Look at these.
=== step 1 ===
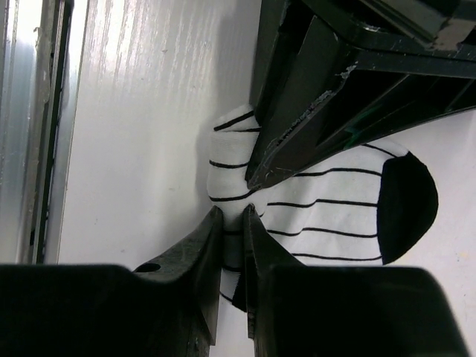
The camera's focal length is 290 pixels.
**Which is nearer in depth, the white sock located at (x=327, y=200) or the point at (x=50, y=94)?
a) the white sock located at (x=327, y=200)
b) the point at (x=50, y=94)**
b)

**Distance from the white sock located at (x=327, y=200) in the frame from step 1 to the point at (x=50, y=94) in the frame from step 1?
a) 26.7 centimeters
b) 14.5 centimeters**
b)

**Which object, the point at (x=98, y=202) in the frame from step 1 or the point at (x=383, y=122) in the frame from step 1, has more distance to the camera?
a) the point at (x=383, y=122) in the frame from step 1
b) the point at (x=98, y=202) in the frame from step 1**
b)

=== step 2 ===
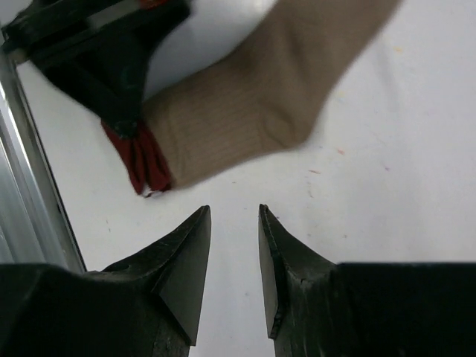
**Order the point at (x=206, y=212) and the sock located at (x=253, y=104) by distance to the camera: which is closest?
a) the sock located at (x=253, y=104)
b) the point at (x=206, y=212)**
b)

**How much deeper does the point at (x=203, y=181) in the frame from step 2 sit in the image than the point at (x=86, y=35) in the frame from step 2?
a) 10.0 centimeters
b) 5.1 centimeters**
a)

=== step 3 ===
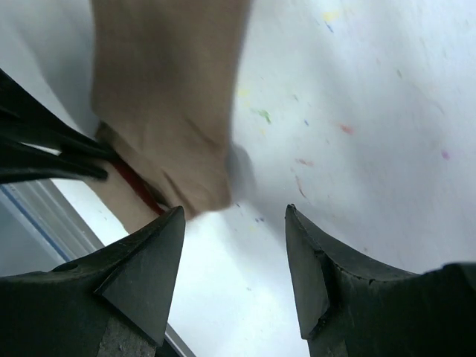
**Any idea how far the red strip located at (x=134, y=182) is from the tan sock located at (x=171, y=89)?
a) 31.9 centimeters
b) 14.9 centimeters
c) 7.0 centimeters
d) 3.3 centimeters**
c)

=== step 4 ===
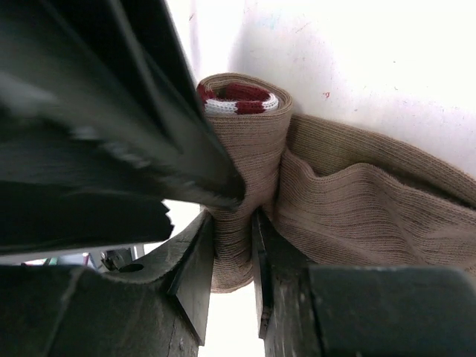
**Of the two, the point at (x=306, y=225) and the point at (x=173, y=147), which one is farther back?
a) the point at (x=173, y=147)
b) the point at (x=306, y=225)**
b)

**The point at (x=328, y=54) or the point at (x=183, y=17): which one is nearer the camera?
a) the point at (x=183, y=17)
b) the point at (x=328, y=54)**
b)

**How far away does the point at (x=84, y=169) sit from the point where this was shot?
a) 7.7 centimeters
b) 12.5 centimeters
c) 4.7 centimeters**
c)

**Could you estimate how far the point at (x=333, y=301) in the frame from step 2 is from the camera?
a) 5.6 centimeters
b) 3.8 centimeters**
b)

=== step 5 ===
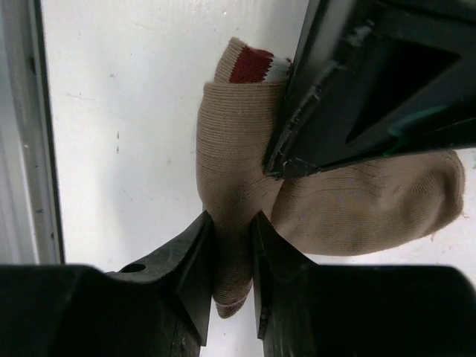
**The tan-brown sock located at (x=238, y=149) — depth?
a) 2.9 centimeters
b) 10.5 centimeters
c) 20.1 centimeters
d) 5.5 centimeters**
b)

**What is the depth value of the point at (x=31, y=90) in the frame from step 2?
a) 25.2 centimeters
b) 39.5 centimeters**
a)

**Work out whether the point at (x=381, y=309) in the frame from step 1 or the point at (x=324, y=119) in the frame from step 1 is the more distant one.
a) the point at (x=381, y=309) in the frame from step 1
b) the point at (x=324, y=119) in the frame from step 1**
b)

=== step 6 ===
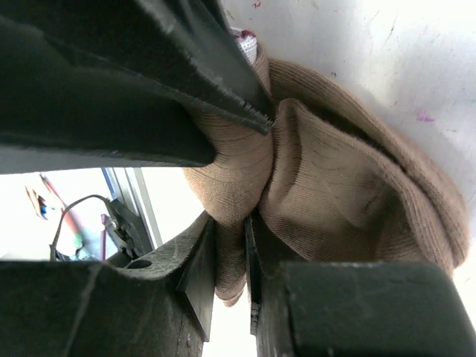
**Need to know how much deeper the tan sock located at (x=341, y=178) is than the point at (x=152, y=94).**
2.3 centimeters

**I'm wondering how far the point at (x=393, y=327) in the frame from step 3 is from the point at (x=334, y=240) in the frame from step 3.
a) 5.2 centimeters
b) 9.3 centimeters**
a)

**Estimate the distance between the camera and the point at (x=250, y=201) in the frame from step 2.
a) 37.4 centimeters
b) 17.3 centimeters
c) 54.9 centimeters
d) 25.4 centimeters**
d)

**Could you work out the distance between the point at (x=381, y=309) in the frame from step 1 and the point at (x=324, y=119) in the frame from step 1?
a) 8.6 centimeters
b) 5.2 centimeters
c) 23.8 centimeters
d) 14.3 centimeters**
a)

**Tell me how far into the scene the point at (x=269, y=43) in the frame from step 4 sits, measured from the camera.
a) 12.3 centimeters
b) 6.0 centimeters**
a)

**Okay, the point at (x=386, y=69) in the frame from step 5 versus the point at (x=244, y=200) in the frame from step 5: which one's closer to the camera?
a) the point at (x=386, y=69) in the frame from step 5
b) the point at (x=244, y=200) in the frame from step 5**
a)

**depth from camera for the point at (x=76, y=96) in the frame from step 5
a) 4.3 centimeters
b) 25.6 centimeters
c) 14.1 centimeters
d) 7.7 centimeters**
c)

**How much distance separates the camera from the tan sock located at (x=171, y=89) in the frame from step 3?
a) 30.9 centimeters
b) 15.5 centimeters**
b)

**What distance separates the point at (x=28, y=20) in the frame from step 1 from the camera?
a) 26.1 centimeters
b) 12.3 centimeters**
b)

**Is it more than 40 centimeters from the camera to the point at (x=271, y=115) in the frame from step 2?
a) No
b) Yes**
a)

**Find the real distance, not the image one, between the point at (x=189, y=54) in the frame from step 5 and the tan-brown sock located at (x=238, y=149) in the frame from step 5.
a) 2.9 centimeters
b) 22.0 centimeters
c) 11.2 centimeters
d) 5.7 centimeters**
d)

